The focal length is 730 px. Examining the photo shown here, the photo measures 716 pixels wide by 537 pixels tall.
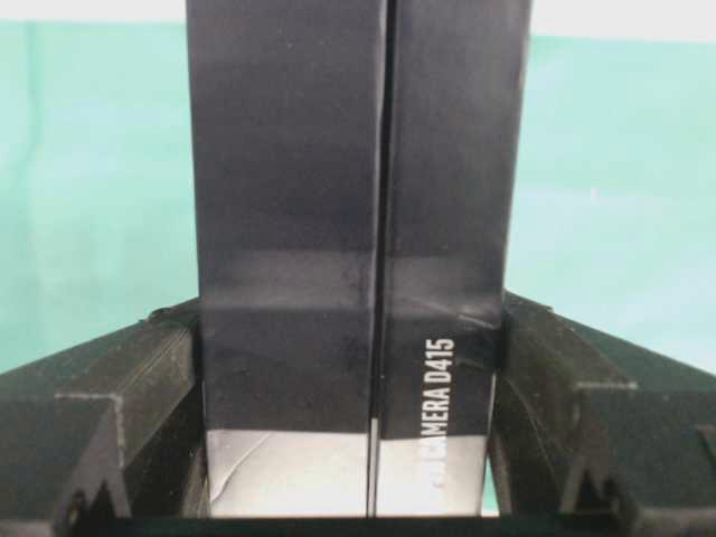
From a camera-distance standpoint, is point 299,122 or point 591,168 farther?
point 591,168

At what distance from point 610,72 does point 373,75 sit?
0.35 m

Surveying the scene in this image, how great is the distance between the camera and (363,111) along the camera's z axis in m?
0.10

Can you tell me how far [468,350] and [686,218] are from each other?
0.37 metres

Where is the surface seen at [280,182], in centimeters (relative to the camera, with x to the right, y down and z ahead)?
(-0.8, -1.4, 10.9)

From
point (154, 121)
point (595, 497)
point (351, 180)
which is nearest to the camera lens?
point (595, 497)

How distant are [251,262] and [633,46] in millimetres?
367

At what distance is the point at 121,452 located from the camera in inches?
3.82

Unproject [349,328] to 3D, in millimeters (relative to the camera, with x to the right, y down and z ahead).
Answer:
(2, 9, 118)

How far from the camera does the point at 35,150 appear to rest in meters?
0.41

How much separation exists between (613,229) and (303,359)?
0.37 meters

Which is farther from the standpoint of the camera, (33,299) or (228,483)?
(33,299)

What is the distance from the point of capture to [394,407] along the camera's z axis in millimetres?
124

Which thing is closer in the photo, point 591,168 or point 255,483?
point 255,483

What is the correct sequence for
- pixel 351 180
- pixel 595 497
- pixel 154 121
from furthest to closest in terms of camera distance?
pixel 154 121 > pixel 351 180 > pixel 595 497

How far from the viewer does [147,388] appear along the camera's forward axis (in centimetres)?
10.4

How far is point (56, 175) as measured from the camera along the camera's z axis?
41.6cm

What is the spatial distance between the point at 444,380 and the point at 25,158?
1.178ft

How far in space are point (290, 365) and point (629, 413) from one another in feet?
0.18

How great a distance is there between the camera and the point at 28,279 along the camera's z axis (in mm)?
449

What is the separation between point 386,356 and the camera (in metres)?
0.12

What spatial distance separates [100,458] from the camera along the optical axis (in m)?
0.09

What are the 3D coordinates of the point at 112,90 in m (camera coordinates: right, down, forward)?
(-0.118, -0.098, 0.385)
